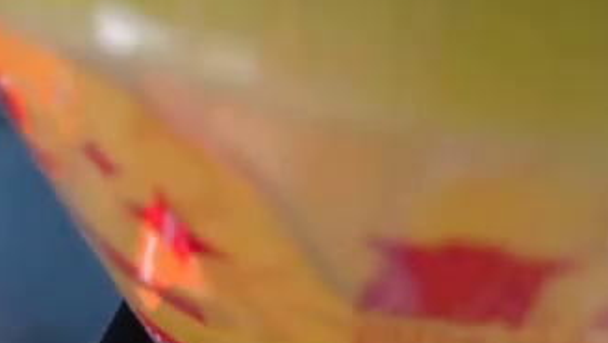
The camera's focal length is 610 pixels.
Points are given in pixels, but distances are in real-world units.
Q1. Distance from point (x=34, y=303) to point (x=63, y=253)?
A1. 1.2 inches

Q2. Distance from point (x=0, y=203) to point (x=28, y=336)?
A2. 3.4 inches

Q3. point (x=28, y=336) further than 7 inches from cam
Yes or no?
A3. yes

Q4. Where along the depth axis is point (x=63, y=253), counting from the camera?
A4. 12.9 inches

